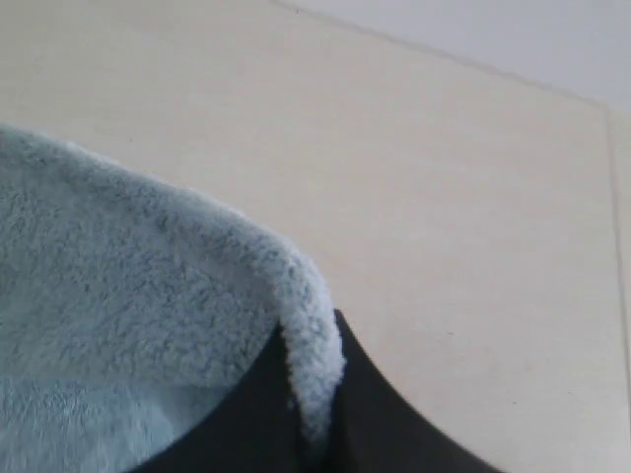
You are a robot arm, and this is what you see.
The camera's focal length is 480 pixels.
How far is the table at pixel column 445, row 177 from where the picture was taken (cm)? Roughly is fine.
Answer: 46
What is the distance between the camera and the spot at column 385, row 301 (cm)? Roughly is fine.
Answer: 41
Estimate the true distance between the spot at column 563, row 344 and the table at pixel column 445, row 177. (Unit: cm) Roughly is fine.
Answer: 18
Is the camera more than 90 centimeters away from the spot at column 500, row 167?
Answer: No
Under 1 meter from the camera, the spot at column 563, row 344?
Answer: Yes
